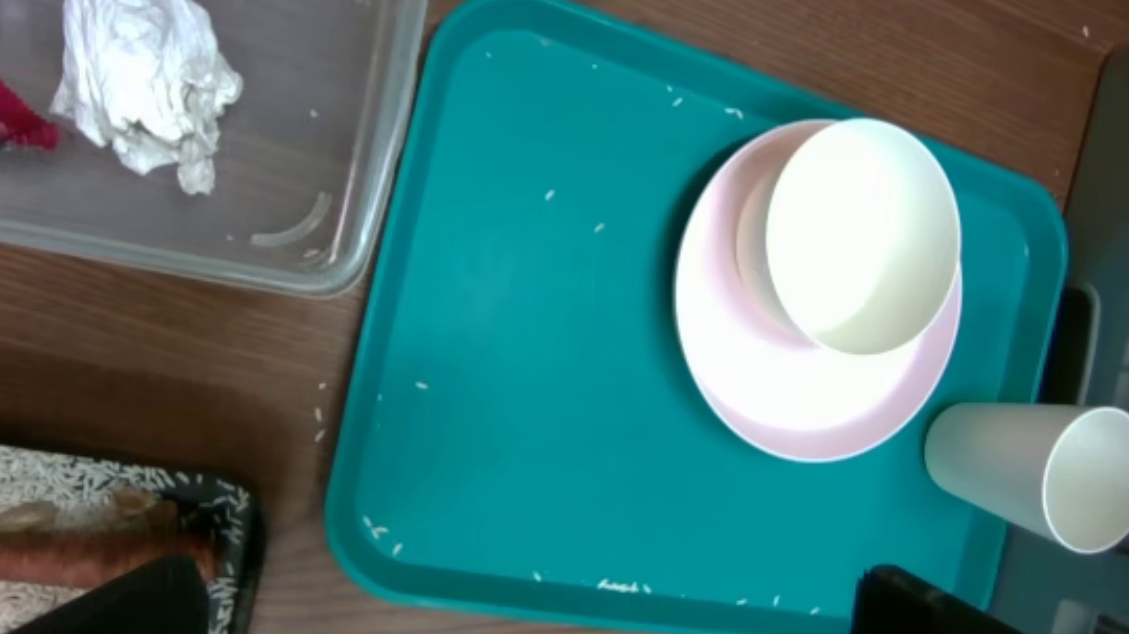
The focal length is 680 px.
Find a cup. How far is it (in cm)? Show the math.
Position in the image: (1046, 464)
Endpoints: (1035, 533), (1040, 406)
Span in the image = √((1040 − 1035)² + (533 − 406)²) = 127 px
True span ≈ 6.8 cm
Distance = focal length × true span ÷ span in the image = 680 × 6.8 ÷ 127 = 36.4 cm
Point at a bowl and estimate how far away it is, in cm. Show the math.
Position in the image: (860, 209)
Endpoints: (861, 119), (861, 353)
Span in the image = 353 − 119 = 234 px
True span ≈ 12.5 cm
Distance = focal length × true span ÷ span in the image = 680 × 12.5 ÷ 234 = 36.3 cm
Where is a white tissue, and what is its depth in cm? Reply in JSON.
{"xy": [151, 84], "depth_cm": 25.6}
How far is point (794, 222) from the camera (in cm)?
37.5
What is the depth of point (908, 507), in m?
0.419
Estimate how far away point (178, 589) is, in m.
0.088
